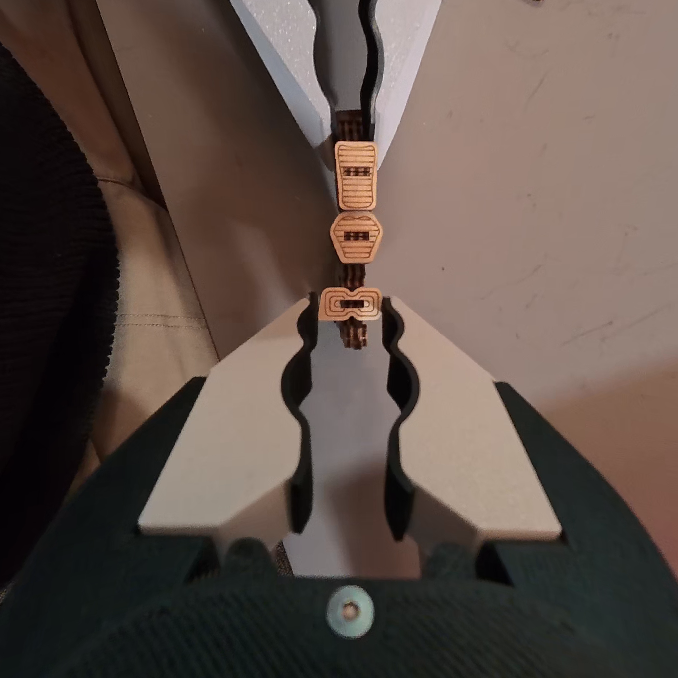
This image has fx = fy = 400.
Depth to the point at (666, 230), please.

Estimated at 7.4 inches.

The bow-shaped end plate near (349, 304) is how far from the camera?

That's 6.0 inches.

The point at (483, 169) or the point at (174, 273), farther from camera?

My answer is the point at (174, 273).

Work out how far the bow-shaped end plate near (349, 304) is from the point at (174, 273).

Roughly 6.1 inches.

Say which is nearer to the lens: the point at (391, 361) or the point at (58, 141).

I'd say the point at (391, 361).

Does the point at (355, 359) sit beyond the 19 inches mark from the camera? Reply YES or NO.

NO

